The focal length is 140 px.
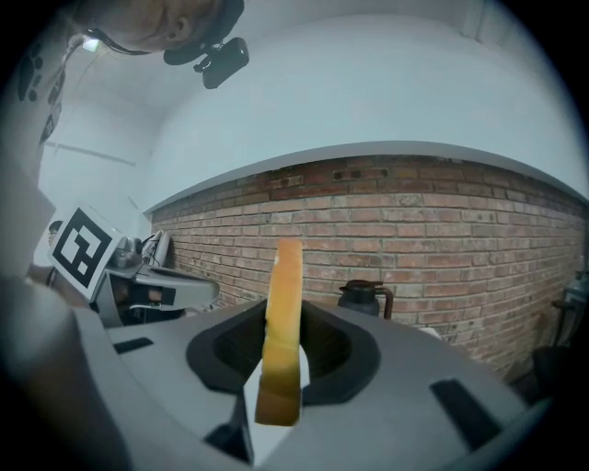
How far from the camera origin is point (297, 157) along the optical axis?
0.506 metres

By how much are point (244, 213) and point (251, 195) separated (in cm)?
10.6

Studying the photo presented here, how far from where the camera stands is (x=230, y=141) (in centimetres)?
60.4

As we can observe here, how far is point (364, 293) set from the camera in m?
0.359

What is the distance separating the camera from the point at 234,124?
60.4cm

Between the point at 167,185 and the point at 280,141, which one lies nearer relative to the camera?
the point at 280,141

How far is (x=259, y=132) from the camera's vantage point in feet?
1.747

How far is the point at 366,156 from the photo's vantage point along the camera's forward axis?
19.29 inches

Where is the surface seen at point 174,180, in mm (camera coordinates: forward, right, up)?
(855, -913, 421)

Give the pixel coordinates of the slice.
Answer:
[284, 331]

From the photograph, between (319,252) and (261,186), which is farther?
(261,186)

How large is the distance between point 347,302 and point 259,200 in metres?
0.589

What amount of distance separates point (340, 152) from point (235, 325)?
0.564 metres

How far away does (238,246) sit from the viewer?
0.733 metres

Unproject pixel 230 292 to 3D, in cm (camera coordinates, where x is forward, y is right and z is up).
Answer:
(75.4, -36.4, -34.6)

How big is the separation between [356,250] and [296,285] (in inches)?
18.79

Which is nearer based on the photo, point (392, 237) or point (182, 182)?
point (392, 237)

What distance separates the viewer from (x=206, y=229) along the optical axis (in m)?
0.854
